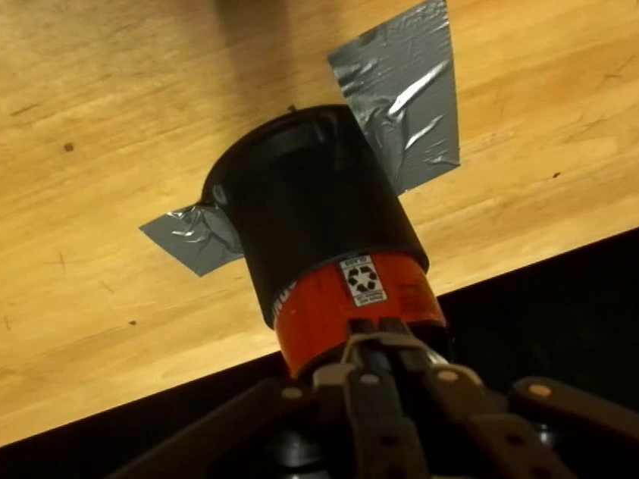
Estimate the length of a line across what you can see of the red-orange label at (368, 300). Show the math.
Real size ≈ 6.3 cm
Edges: (276, 331), (426, 282)
Apparent size = √((426 − 276)² + (331 − 282)²) = 158 px
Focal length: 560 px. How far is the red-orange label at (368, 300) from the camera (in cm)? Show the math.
Depth = focal length × real size / apparent size = 560 × 6.3 / 158 = 22.3 cm
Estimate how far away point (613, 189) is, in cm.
40.9
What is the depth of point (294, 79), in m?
0.226
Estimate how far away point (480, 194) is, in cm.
36.1
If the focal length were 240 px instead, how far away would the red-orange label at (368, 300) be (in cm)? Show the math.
Depth = focal length × real size / apparent size = 240 × 6.3 / 158 = 9.6 cm
